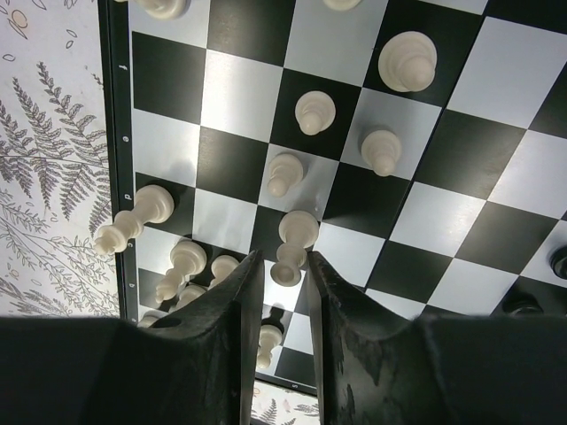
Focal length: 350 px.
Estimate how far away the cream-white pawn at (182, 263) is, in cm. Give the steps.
Real span ≈ 3.2 cm
Edge pixels: (156, 291), (200, 246)
Span in the image = √((200 − 156)² + (291 − 246)²) = 63 px
Distance = focal length × real span ÷ span in the image = 350 × 3.2 ÷ 63 = 17.8 cm
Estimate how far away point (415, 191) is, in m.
0.151
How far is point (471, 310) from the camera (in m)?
0.176
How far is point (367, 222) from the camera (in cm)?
16.2
